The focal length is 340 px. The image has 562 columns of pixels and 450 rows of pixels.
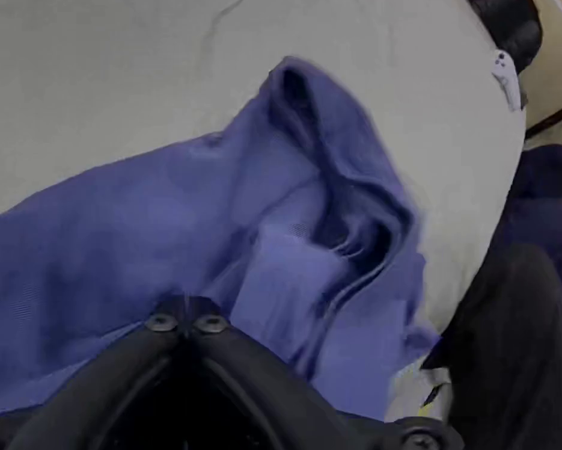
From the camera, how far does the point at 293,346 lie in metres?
0.158

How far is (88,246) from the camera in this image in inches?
5.13

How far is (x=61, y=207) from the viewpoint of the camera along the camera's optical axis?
126 millimetres

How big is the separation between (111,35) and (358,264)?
19.1 cm

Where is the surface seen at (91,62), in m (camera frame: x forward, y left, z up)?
(0.153, 0.103, 0.089)

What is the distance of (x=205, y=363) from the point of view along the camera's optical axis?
8.2cm

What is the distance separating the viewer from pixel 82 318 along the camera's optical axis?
0.420 feet

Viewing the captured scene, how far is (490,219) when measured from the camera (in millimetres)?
391

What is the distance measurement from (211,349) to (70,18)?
19.5cm

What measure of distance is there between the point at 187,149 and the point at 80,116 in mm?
59

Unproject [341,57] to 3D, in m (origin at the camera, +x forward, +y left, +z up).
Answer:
(0.282, -0.061, 0.145)

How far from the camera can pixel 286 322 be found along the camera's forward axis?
157 millimetres

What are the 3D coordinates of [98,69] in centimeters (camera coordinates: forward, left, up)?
(15.4, 9.9, 8.4)

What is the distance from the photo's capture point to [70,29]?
147 millimetres

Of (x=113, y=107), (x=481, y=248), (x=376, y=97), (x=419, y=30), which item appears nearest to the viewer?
(x=113, y=107)

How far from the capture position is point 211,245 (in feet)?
0.519

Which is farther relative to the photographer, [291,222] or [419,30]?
[419,30]

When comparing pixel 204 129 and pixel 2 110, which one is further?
pixel 204 129

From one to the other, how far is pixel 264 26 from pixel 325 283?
0.196 m

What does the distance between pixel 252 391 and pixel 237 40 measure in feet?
0.722

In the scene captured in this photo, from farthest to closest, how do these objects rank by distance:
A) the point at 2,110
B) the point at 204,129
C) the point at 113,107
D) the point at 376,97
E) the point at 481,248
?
the point at 481,248
the point at 376,97
the point at 204,129
the point at 113,107
the point at 2,110

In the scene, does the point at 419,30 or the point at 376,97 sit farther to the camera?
the point at 419,30

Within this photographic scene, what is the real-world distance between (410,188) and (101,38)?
0.877ft
